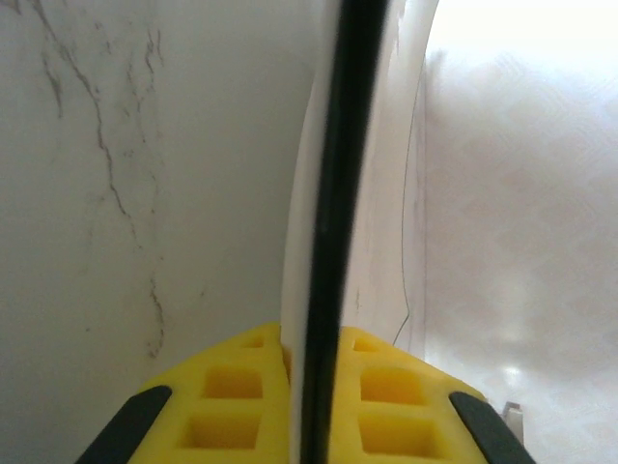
The z-distance from the camera to the spot at pixel column 238, row 77 is 10.4 cm.
Of the pair the spot at pixel column 207, row 235 and the spot at pixel column 62, row 178, the one farther out is the spot at pixel column 207, row 235.
The camera is separated from the spot at pixel column 98, row 151 by 6.9 cm.
The direct distance between the spot at pixel column 87, row 387 and the spot at pixel column 358, row 392 works out to 5.1 cm.
